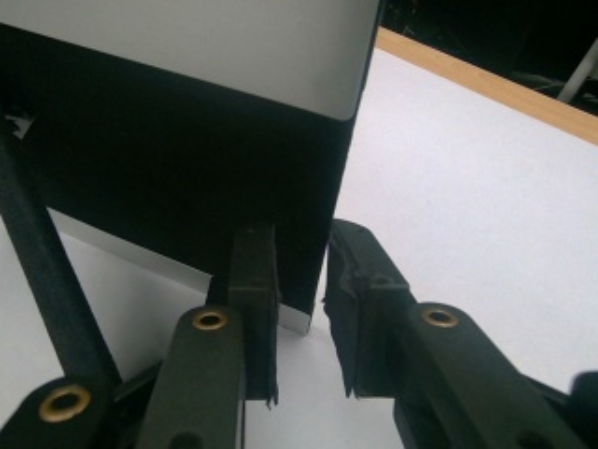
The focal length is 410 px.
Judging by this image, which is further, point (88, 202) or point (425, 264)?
point (425, 264)

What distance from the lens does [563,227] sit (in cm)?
24.9

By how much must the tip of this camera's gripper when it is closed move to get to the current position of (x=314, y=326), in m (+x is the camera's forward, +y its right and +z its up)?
(0.069, 0.008, -0.039)

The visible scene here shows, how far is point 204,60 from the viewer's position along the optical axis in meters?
0.075

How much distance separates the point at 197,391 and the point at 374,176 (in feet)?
0.719

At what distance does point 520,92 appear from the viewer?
39.1 centimetres

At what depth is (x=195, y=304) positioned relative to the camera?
0.181 m

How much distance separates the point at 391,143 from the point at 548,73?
147.4cm

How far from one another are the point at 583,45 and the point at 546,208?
144.7 cm

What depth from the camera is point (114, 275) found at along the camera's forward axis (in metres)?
0.183

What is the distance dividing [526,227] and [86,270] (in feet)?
0.783

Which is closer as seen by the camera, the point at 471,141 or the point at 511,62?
the point at 471,141

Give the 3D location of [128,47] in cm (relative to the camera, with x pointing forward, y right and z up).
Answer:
(7.8, -3.4, 3.5)

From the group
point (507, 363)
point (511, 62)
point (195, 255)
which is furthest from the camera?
point (511, 62)

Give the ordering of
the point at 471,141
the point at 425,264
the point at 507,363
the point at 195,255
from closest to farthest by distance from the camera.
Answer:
the point at 507,363 → the point at 195,255 → the point at 425,264 → the point at 471,141

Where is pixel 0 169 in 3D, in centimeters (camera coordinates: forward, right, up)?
(8.8, -6.9, 1.3)

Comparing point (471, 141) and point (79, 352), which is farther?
point (471, 141)

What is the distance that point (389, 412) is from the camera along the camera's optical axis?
161 mm

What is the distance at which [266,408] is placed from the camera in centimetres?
15.5

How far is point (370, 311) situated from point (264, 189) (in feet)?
0.122

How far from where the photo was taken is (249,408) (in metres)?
0.153

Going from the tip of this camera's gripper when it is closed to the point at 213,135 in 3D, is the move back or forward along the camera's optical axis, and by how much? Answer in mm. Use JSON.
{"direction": "back", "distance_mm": 26}

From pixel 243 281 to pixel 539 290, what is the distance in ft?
0.630

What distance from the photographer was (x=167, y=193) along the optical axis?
0.113 m

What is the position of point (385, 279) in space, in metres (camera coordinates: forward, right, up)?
(0.078, 0.016, -0.010)

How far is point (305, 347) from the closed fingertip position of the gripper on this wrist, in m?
0.077

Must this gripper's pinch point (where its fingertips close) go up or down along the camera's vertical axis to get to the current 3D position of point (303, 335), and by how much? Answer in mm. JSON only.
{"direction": "down", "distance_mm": 42}
